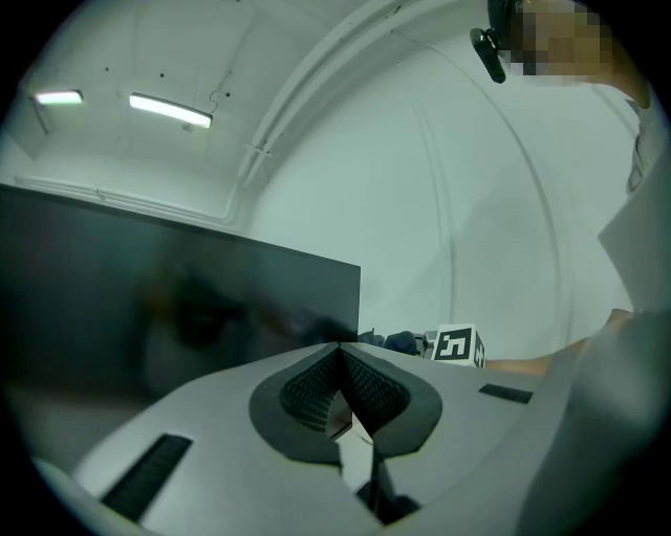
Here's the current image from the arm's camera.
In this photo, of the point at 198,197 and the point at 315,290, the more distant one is the point at 198,197.
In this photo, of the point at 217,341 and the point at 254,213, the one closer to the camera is the point at 217,341.
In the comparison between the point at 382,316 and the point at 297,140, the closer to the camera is the point at 382,316.
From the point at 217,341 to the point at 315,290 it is 5.3 inches.
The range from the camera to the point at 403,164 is 22.5 inches.
